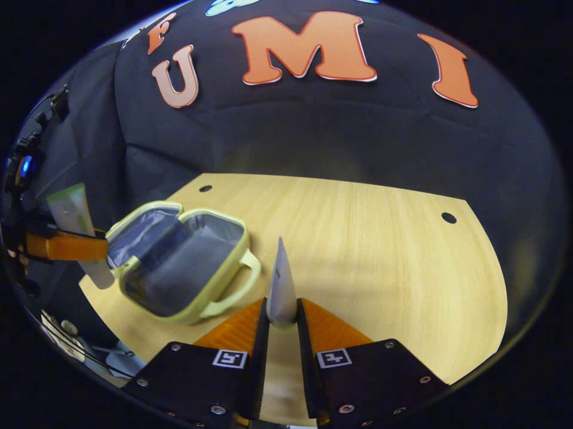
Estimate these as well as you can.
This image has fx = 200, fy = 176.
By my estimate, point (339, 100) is 42.3 cm from the camera.
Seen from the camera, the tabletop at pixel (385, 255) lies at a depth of 36.9 cm.
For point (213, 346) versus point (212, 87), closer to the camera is point (213, 346).
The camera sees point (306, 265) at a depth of 37.4 cm.
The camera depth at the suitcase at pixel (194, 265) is 37.5 cm.
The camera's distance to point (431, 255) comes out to 34.4 cm.
